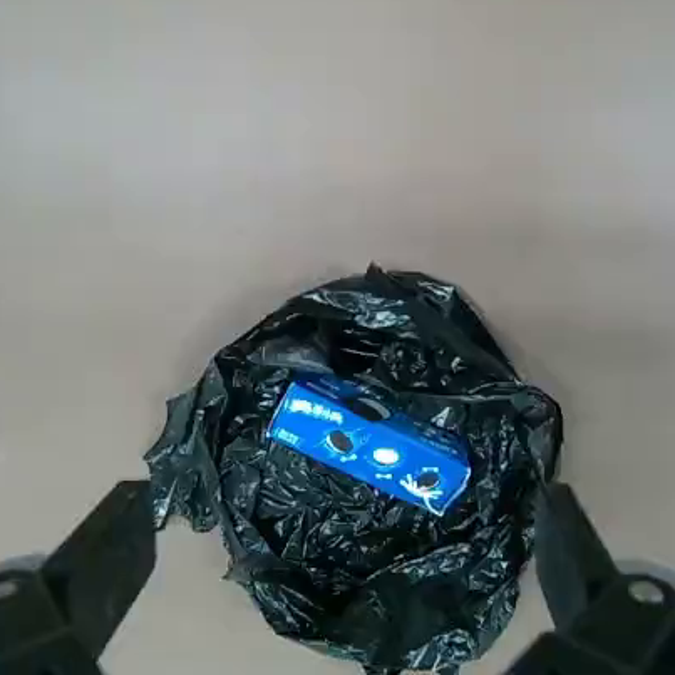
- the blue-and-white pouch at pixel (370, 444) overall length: 17.7 centimeters.
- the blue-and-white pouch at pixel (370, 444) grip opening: 6.2 centimeters.
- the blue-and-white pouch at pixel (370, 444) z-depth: 56.3 centimeters.
